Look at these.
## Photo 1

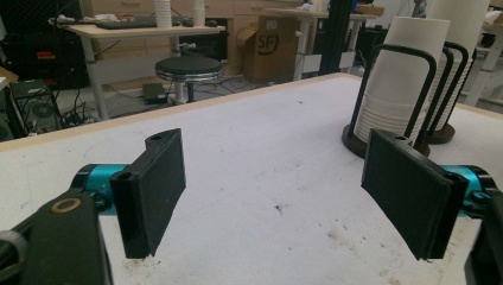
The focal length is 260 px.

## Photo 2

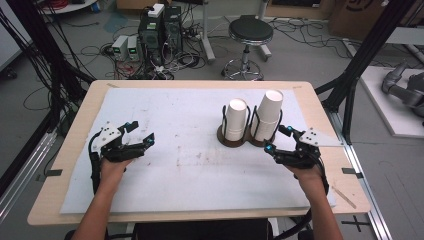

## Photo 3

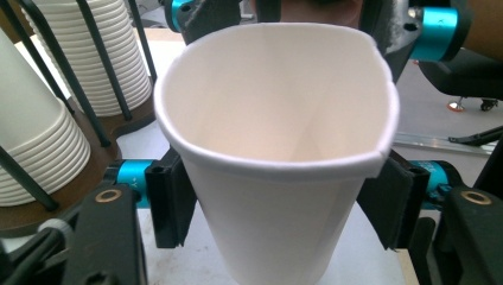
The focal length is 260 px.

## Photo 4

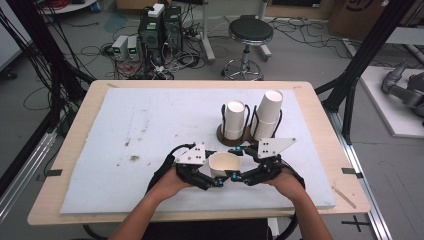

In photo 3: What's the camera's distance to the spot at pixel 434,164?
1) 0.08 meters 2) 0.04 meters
1
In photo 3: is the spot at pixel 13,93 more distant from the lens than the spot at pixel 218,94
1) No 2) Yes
2
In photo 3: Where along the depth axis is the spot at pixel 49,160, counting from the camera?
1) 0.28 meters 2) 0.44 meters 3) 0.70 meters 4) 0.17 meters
4
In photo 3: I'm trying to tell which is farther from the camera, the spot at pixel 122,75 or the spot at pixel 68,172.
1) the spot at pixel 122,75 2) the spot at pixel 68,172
1
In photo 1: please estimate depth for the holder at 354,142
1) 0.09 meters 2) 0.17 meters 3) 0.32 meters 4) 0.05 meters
3
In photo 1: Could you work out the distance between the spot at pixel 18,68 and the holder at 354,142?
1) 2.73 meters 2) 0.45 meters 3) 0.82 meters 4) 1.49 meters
1
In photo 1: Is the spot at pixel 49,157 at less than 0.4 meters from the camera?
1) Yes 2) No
1
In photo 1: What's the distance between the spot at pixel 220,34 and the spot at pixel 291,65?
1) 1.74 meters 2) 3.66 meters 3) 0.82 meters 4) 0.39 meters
3
